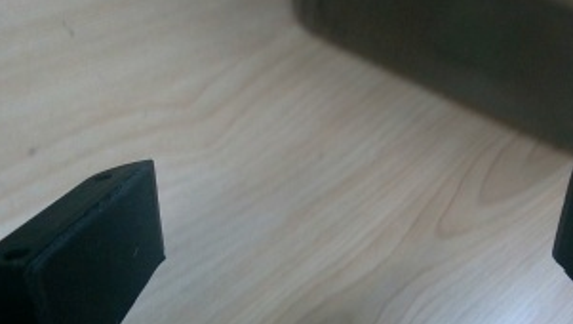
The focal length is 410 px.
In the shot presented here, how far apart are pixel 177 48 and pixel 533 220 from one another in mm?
191

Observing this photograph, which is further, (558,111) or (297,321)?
(558,111)

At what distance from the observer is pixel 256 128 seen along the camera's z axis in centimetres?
19.5

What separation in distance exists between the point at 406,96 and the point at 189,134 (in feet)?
0.36

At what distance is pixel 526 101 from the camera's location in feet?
0.66

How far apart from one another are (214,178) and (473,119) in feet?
0.43

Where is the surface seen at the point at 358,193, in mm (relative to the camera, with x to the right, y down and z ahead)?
(32, 14, 181)

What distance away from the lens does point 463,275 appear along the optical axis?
0.530ft

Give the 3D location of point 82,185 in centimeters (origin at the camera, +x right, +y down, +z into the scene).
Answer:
(-3.8, 0.4, 8.1)

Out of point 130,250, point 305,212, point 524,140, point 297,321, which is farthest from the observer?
point 524,140

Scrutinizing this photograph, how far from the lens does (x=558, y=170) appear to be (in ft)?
0.62

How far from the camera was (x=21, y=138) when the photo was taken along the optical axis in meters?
0.19

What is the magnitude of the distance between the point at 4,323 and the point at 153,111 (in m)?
0.15

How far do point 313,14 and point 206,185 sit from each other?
0.384ft

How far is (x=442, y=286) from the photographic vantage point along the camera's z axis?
0.16 m

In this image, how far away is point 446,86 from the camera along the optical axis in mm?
213

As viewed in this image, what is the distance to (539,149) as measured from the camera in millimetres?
197

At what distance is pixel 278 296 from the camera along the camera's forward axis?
158 mm

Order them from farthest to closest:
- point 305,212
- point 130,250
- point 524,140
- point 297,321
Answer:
point 524,140 → point 305,212 → point 297,321 → point 130,250

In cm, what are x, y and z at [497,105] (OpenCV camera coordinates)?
(11.0, -2.9, 20.6)

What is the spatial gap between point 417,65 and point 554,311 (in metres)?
0.13

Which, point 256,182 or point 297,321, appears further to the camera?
point 256,182
